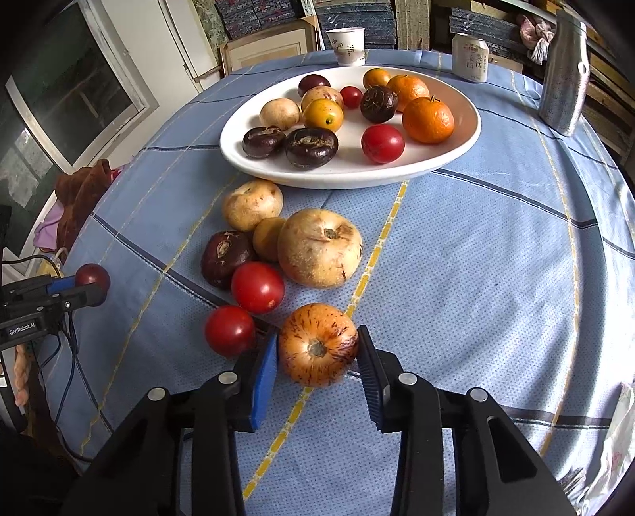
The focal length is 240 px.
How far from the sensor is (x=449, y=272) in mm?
133

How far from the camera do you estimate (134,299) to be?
0.180m

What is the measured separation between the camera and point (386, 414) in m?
0.066

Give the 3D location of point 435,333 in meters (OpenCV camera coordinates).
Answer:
(0.063, 0.034, 0.120)

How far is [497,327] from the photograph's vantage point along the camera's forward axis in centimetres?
11.1

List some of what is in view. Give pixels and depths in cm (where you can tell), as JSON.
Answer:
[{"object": "paper cup", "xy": [346, 46]}, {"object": "white oval plate", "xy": [349, 175], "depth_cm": 13.4}, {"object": "silver bottle", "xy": [564, 76]}, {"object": "red tomato", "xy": [382, 144], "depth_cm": 15.4}, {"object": "can", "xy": [470, 58]}, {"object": "dark brown-purple fruit", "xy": [224, 258], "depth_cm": 15.0}]

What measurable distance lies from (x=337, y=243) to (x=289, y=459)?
11.9 cm

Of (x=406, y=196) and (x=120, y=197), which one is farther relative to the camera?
(x=120, y=197)

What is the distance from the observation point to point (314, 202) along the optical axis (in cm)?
18.0

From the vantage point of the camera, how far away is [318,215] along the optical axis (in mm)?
128

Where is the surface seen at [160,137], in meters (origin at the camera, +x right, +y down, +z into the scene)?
(-0.312, -0.262, 0.353)

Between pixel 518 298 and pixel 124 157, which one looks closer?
pixel 518 298

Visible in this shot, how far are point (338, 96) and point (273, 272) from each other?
19.6cm

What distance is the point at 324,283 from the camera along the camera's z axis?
0.127 m

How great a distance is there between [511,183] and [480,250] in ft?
0.293

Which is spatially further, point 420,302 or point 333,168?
point 333,168

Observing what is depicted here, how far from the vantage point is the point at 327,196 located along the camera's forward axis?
0.180 meters

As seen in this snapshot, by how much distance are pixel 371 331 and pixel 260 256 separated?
0.262 ft
